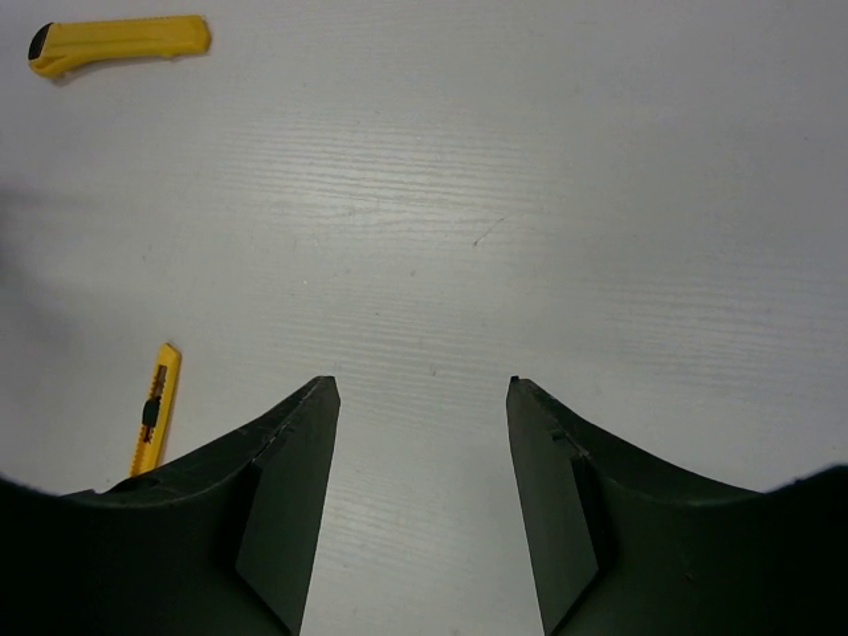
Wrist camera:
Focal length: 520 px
**Question:** Along the direction of approach, how far does the smaller yellow knife @ (154, 422) lie ahead of the tips? A rough figure will do.
**Answer:** That'd be 3 inches.

**Question:** From fingertips to the yellow utility knife @ (121, 40), what's the distance? A rough figure will do.
**Answer:** 12 inches from the fingertips.

**Question:** Do I correct left or right to get aligned with the smaller yellow knife @ (154, 422)?
**Answer:** Hmm, left.

